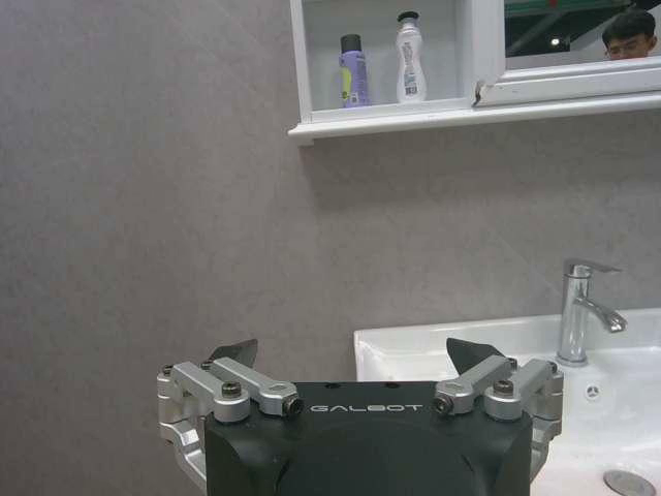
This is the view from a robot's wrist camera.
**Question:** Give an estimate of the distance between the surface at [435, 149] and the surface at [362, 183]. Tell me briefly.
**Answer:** Best guess: 14.9 cm.

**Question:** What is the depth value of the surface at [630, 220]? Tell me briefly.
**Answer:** About 75.9 cm.

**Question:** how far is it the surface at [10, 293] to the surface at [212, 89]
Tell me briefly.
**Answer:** Just about 59.4 cm.

